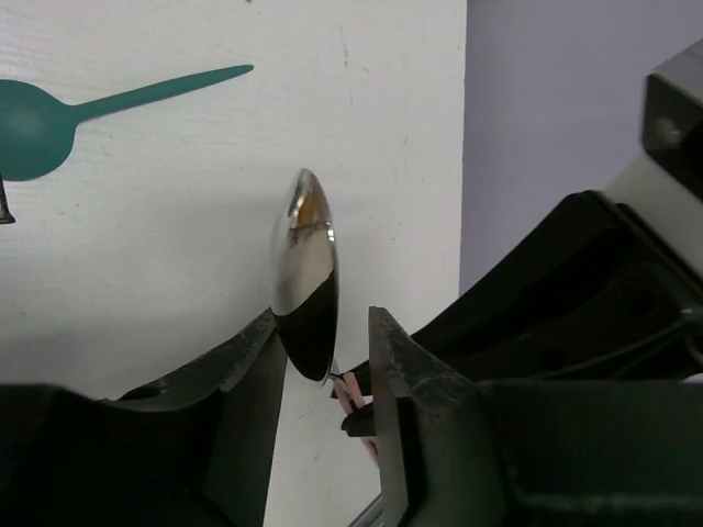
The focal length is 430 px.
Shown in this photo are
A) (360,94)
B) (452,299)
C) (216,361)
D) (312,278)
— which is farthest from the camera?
(452,299)

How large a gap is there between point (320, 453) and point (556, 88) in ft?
1.837

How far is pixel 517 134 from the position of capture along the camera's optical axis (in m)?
0.628

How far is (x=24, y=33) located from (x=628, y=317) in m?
0.271

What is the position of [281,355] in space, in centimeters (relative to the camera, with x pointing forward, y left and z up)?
(13.6, 1.9, -2.8)

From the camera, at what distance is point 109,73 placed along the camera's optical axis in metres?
0.223

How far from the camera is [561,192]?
1.989 ft

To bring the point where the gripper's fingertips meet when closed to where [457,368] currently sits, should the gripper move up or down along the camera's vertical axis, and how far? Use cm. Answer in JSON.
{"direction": "down", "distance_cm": 2.1}

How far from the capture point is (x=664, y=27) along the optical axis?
0.514 metres

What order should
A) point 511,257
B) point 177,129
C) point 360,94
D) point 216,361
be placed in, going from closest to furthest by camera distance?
point 216,361 < point 511,257 < point 177,129 < point 360,94

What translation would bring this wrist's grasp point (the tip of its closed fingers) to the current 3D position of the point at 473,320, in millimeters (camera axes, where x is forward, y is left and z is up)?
(16, -56, -3)

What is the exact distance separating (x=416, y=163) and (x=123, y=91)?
13.39 inches

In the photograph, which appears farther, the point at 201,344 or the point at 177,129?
the point at 201,344

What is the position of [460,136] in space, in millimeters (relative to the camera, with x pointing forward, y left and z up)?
(596, -163, 181)

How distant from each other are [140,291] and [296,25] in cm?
22.8

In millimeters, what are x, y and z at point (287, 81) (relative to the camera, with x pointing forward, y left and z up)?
(325, 42, 141)

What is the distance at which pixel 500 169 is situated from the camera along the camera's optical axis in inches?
25.60

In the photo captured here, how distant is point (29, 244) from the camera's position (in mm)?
203

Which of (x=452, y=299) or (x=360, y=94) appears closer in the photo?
(x=360, y=94)

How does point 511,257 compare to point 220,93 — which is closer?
point 511,257

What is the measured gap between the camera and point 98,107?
0.714 ft

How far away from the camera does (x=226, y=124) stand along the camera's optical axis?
0.935 feet

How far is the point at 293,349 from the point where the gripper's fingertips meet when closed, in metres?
0.022

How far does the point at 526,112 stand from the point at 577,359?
0.569 metres

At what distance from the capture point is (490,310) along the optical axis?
0.164 metres

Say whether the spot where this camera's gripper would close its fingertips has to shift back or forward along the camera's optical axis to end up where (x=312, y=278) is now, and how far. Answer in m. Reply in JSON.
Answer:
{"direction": "back", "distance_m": 0.023}

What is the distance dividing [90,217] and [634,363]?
0.249 meters
